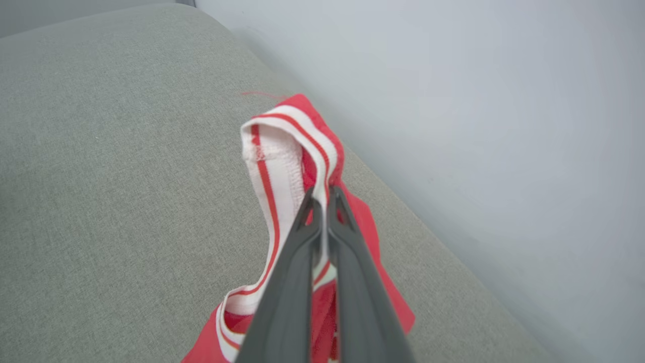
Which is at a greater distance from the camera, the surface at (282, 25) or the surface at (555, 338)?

The surface at (282, 25) is further away.

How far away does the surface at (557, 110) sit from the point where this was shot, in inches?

I'd estimate 10.6 inches.

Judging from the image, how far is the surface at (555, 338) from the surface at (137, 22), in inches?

Just about 37.4 inches.

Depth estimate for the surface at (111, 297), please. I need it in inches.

The depth is 8.5 inches.

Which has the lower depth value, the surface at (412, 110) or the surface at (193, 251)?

It looks like the surface at (193, 251) is nearer.

